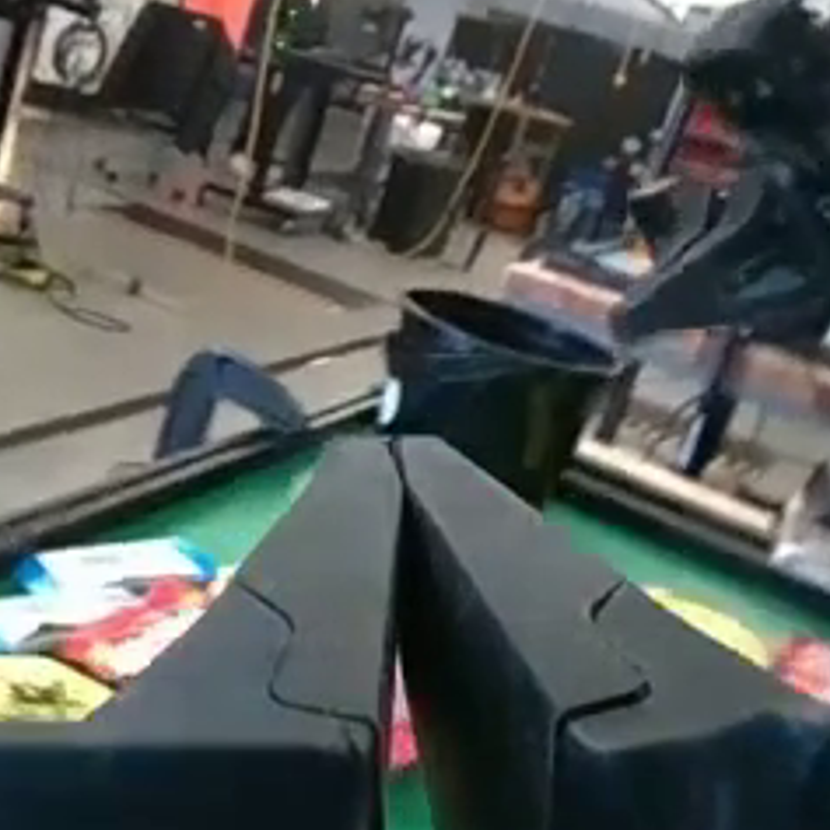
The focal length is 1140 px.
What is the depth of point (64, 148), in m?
5.40
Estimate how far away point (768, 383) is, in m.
1.73
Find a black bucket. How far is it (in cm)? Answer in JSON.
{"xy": [495, 386], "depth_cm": 64.6}
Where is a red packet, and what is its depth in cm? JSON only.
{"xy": [106, 649], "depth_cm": 43.0}
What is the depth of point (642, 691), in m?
0.06
